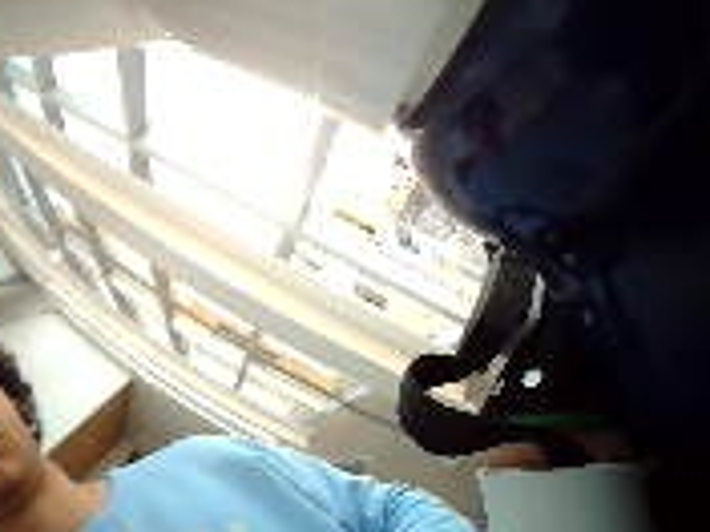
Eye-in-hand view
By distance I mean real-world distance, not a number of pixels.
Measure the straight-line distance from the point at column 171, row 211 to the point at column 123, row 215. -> about 0.26 m
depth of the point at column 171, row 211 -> about 1.46 m
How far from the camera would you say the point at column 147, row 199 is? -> about 1.44 m
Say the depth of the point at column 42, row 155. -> about 1.26 m
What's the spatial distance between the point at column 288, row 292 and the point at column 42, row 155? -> about 1.78 m
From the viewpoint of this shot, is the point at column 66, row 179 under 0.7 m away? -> no
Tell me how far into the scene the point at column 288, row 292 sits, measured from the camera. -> about 1.54 m
